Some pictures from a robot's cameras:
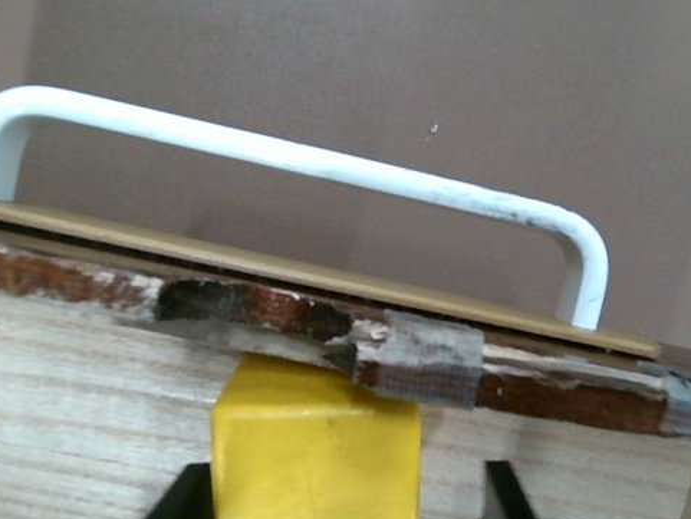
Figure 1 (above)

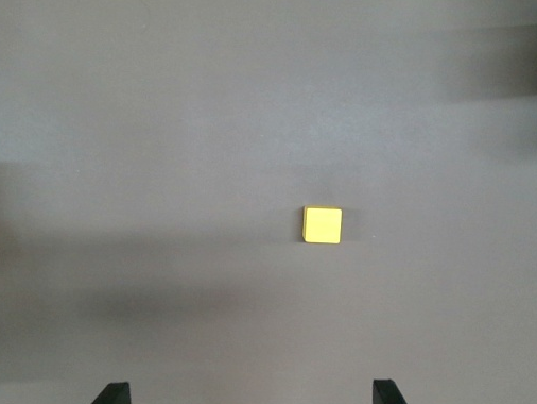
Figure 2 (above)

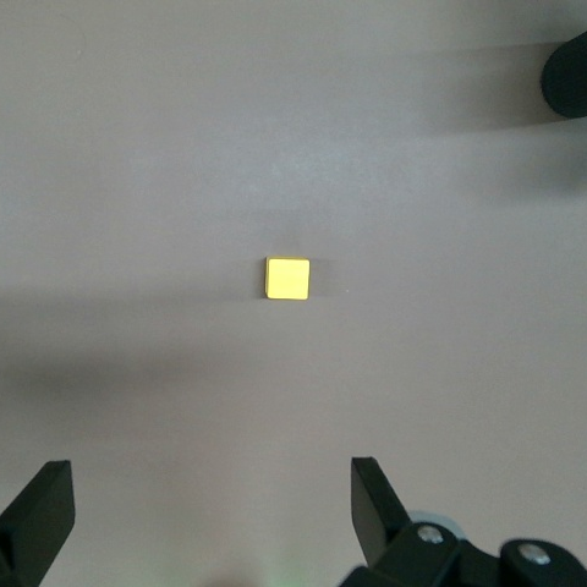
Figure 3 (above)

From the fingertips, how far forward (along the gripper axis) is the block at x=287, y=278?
roughly 0.432m
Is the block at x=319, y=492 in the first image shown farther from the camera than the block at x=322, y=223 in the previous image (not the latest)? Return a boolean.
false
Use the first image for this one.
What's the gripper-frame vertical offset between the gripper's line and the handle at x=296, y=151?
up 0.093m
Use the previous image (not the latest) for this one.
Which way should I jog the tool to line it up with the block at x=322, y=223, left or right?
right
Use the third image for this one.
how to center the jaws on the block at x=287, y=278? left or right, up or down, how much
right 0.070m; up 0.031m
